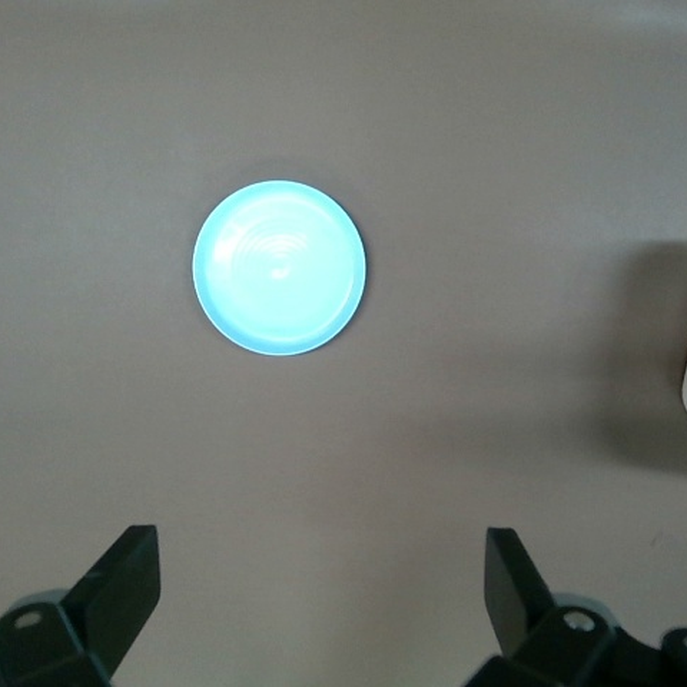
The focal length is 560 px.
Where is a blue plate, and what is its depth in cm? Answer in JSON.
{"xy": [281, 254], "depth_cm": 60.2}
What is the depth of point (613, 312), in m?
0.610
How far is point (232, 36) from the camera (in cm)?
58.4
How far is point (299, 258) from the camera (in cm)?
60.3
